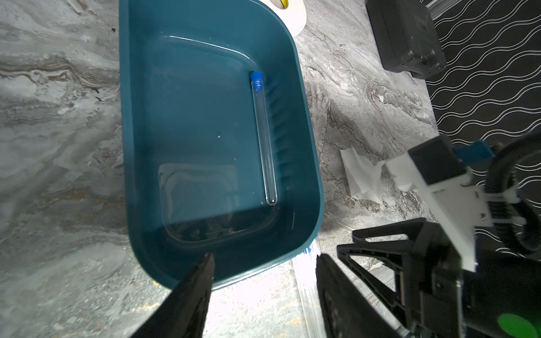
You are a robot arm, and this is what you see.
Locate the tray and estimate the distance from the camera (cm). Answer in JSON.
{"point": [124, 117], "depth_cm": 12.1}
